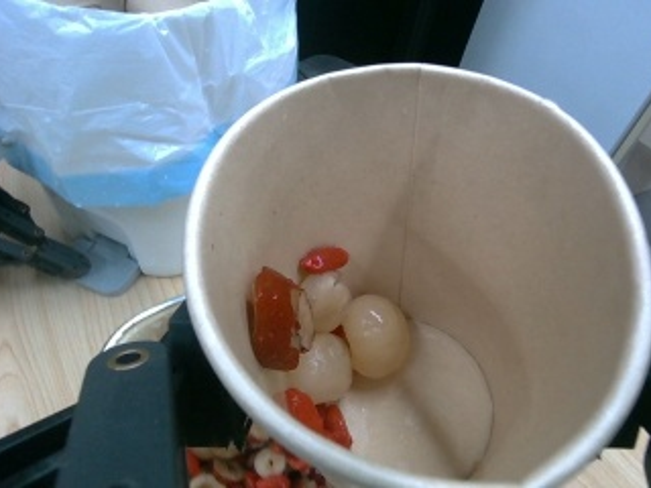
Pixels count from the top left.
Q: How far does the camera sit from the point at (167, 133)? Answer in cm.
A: 28.3
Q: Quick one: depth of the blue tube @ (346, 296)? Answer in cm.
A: No blue tube in this image.
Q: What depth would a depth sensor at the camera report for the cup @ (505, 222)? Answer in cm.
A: 11.4
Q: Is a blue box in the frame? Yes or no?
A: No.
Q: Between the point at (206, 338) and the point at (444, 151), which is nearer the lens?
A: point at (206, 338)
